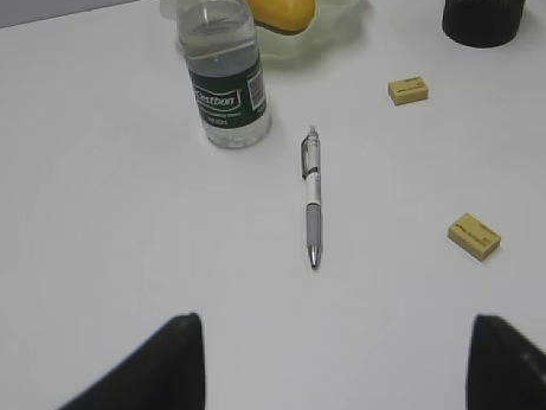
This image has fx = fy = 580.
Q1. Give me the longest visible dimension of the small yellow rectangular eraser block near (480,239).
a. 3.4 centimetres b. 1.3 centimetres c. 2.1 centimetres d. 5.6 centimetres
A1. a

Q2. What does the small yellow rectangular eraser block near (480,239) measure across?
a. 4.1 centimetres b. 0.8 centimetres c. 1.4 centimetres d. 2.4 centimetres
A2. d

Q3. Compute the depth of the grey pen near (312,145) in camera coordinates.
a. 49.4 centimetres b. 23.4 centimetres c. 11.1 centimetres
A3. a

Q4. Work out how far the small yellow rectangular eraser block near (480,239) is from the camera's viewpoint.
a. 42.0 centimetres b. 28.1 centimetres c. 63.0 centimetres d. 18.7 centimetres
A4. a

